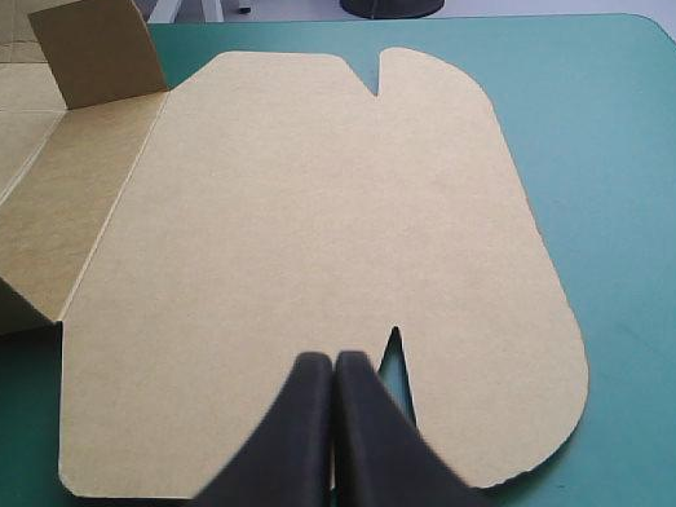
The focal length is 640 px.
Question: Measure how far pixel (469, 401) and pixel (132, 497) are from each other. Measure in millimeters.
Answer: That's roughly 145 mm.

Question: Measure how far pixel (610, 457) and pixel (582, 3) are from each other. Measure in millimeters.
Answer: That's roughly 2730 mm.

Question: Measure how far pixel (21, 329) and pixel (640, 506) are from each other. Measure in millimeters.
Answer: That's roughly 286 mm.

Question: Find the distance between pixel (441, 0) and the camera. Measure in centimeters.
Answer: 258.4 cm or so.

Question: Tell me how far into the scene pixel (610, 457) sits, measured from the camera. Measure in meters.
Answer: Around 0.277 m.

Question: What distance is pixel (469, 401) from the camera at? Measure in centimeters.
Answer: 28.6 cm.

